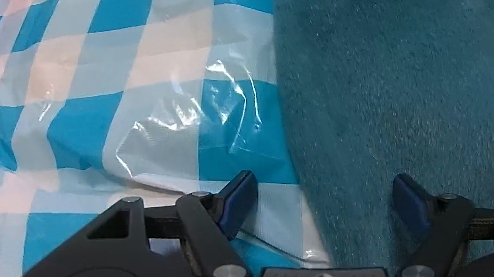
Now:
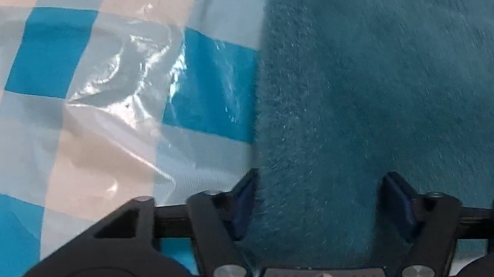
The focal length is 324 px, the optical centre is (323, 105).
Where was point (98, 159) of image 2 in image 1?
out of view
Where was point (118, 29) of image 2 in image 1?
out of view
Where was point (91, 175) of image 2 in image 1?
out of view
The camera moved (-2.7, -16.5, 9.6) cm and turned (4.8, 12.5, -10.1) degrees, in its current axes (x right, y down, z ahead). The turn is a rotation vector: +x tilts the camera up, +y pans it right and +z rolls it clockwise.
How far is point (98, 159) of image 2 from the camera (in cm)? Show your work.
In image 1: out of view, so can't triangulate
Estimated depth ≈ 12.2 cm
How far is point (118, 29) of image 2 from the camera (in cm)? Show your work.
In image 1: out of view, so can't triangulate
Estimated depth ≈ 14.8 cm
